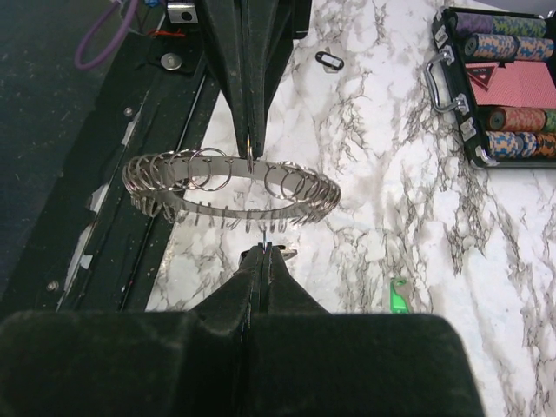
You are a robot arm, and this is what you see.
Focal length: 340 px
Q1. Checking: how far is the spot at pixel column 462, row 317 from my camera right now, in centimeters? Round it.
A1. Roughly 44 centimeters from the viewpoint.

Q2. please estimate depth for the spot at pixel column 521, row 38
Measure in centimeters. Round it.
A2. The depth is 57 centimeters.

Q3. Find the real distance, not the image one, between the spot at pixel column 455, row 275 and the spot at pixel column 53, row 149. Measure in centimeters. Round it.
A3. Just about 55 centimeters.

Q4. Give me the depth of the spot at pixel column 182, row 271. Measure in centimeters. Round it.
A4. The camera is 41 centimeters from the spot at pixel column 182, row 271.

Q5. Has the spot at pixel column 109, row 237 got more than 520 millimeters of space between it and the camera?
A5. no

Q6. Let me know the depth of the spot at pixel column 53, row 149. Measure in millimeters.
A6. That's 432 millimeters.

